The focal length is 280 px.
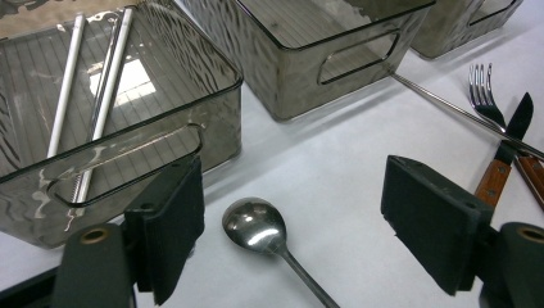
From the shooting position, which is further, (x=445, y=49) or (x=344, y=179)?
(x=445, y=49)

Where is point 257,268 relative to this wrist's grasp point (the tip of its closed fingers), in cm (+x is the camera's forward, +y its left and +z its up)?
(6.6, 1.9, -6.6)

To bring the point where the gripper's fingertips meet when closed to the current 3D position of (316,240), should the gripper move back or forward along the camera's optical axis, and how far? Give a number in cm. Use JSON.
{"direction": "forward", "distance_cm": 7.8}

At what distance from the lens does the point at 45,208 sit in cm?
14.7

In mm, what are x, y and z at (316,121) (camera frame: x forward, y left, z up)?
(251, -40, 30)

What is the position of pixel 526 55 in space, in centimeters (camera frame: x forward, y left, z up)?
(32.1, -29.6, 11.5)

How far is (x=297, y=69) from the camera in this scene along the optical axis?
0.201m

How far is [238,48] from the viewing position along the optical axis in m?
0.250

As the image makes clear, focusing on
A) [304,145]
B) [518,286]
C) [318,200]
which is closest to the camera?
[518,286]

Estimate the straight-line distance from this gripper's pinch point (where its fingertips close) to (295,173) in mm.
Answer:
107

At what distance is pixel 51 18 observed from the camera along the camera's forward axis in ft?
0.989

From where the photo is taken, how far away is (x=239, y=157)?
0.742 ft

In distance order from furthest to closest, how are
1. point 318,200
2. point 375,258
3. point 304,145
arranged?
point 304,145 > point 318,200 > point 375,258

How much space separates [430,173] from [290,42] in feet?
0.856

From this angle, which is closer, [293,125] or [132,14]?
[293,125]

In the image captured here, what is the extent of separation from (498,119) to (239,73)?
0.820 ft

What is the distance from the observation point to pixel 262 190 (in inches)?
8.30

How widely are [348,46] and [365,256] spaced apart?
15.2 centimetres

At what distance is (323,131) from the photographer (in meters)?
0.245

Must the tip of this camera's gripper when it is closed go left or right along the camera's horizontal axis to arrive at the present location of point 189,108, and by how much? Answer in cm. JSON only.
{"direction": "left", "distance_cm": 5.5}

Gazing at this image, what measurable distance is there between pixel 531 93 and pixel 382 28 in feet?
0.656

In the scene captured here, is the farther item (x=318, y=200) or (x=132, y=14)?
(x=132, y=14)

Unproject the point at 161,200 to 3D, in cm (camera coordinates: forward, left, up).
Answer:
(7.1, 2.8, -1.2)

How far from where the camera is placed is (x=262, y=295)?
0.171 meters

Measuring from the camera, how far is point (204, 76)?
22.5 centimetres

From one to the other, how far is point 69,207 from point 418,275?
219mm

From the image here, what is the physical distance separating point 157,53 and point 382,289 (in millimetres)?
291
